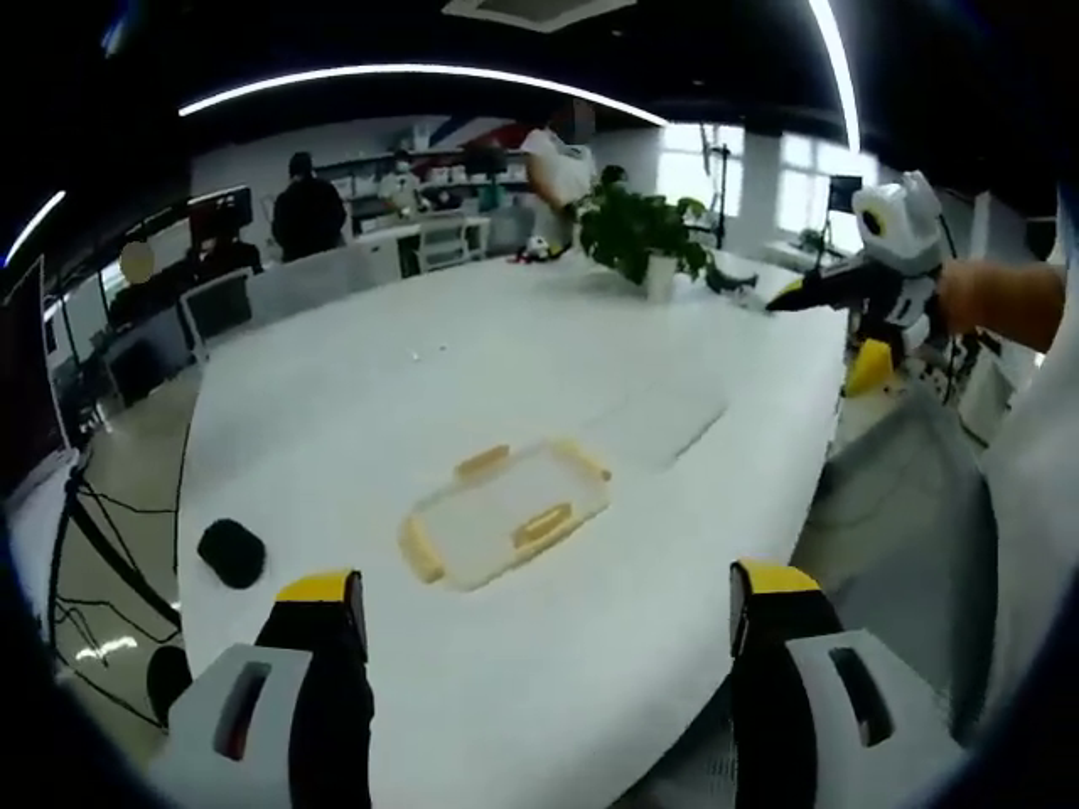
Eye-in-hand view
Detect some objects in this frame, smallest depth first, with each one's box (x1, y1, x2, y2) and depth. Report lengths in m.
1. clear plastic container lid: [401, 440, 610, 590], 0.324 m
2. green potted plant: [580, 184, 715, 302], 0.782 m
3. panda plush toy: [514, 236, 568, 263], 1.166 m
4. office chair: [418, 214, 470, 273], 2.668 m
5. green potted plant: [797, 228, 826, 253], 2.997 m
6. computer monitor: [464, 143, 507, 179], 3.313 m

